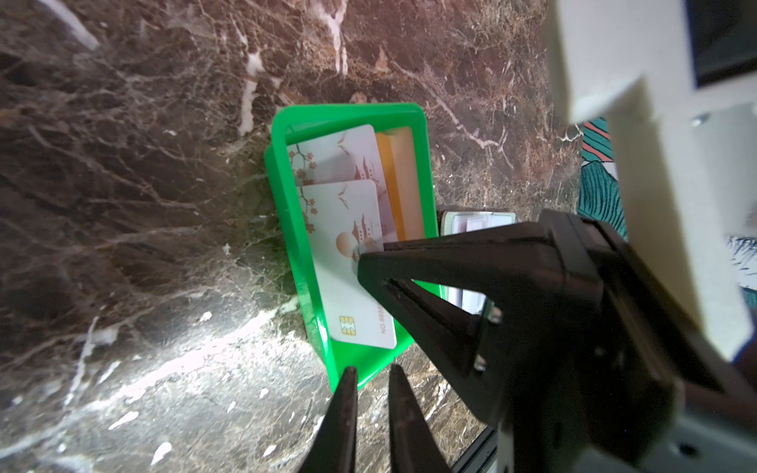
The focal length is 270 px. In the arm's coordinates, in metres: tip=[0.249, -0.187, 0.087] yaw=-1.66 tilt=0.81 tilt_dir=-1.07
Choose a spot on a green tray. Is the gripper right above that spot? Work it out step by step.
Green tray: pixel (301, 122)
Where the gripper would land: (278, 319)
Offset right in the picture ≈ -0.003 m
Offset up in the picture ≈ 0.094 m
Picture right, in the arm's axes = (cos(yaw), sin(yaw)) = (cos(-1.66), sin(-1.66)) = (-0.089, -0.996)
Picture up, in the arm's axes = (-sin(yaw), cos(yaw)) = (0.996, -0.089)
Move = offset right * picture right + offset up * picture up = -0.003 * (-0.089, -0.996) + 0.094 * (0.996, -0.089) = (0.094, -0.005) m
Target = tip + move = (0.249, -0.187) + (0.094, -0.005) = (0.343, -0.192) m
Distance to move = sqrt(0.094^2 + (-0.005)^2) = 0.094 m
Lined up (within 0.02 m)? 0.094 >= 0.02, so no
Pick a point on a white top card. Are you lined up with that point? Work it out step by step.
White top card: pixel (340, 207)
Where the gripper would land: (278, 319)
Offset right in the picture ≈ 0.018 m
Offset up in the picture ≈ 0.059 m
Picture right, in the arm's axes = (cos(yaw), sin(yaw)) = (cos(-1.66), sin(-1.66)) = (-0.089, -0.996)
Picture up, in the arm's axes = (-sin(yaw), cos(yaw)) = (0.996, -0.089)
Move = offset right * picture right + offset up * picture up = 0.018 * (-0.089, -0.996) + 0.059 * (0.996, -0.089) = (0.057, -0.023) m
Target = tip + move = (0.249, -0.187) + (0.057, -0.023) = (0.306, -0.210) m
Distance to move = sqrt(0.057^2 + (-0.023)^2) = 0.061 m
Lined up (within 0.02 m)? 0.061 >= 0.02, so no
